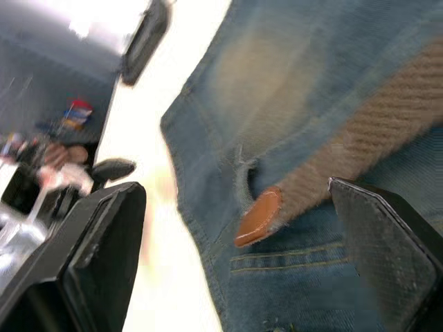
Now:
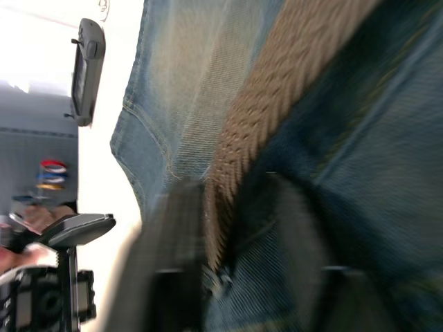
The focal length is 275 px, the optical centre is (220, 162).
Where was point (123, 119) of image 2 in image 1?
[178, 102]
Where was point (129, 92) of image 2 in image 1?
[190, 82]
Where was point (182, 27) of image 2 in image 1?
[253, 52]
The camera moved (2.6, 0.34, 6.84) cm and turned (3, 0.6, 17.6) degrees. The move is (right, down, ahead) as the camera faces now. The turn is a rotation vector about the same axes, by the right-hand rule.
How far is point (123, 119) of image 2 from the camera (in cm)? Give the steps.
In image 1: (178, 102)
Lens distortion: small
Without the rotation = (178, 102) rotated by (-3, -0.6, -17.6) degrees = (162, 132)
Disparity in x = 162 - 123 = 39 px
Pixels from centre = 162 - 220 = -58 px
Depth = (focal length · move right - pixels from centre · move ahead) / disparity = (275 · 2.6 - (-58) · 6.84) / 39 = (715 - (-396.72)) / 39 = 1111.72 / 39 = 28.5 cm
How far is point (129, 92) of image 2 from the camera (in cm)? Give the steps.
In image 1: (190, 82)
Lens distortion: small
Without the rotation = (190, 82) rotated by (-3, -0.6, -17.6) degrees = (167, 110)
Disparity in x = 167 - 129 = 38 px
Pixels from centre = 167 - 220 = -53 px
Depth = (focal length · move right - pixels from centre · move ahead) / disparity = (275 · 2.6 - (-53) · 6.84) / 38 = (715 - (-362.52)) / 38 = 1077.52 / 38 = 28.4 cm
